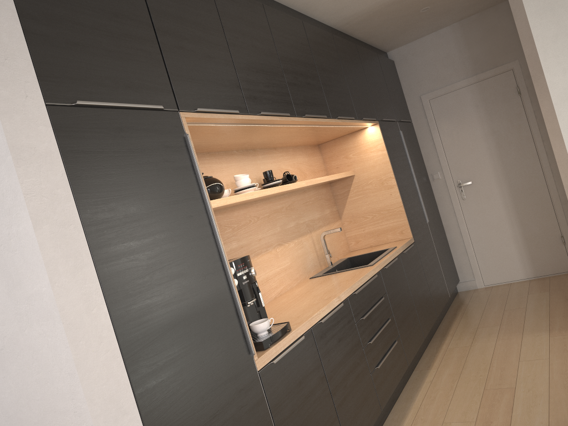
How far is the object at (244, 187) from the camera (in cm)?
298.7
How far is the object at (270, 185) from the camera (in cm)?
331.1
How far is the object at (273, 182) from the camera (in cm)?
331.0
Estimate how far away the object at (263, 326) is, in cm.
223.4
